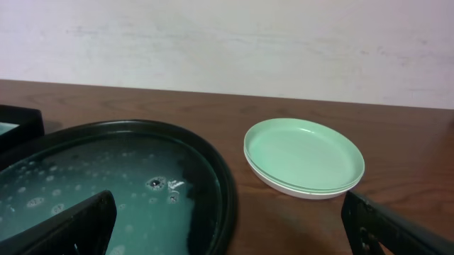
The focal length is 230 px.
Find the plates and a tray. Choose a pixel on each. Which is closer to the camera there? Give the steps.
Plates: pixel (303, 156), depth: about 38.3 cm
Tray: pixel (222, 178), depth: about 32.4 cm
Comparison: 32.4 < 38.3
Closer: tray
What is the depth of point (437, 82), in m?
0.56
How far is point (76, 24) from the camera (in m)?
0.55
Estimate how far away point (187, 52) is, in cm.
56.8
